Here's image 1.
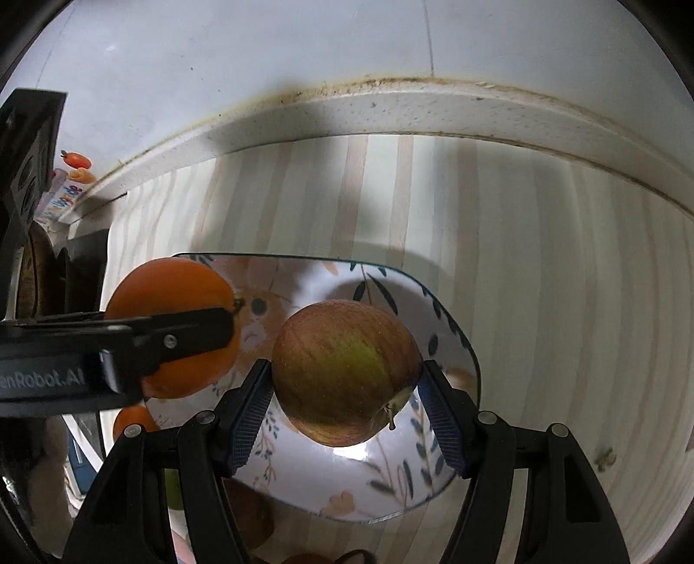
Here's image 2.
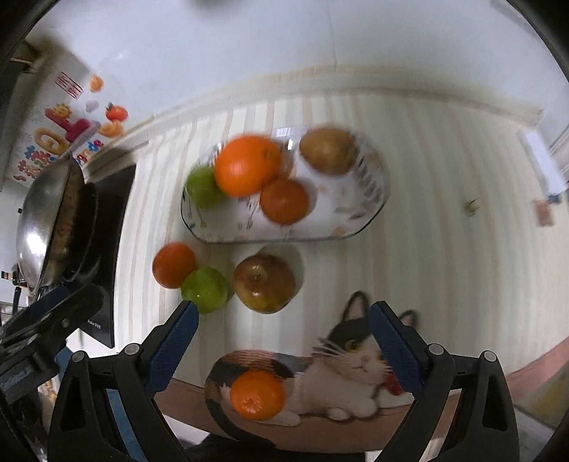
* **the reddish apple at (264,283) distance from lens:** 211 millimetres.
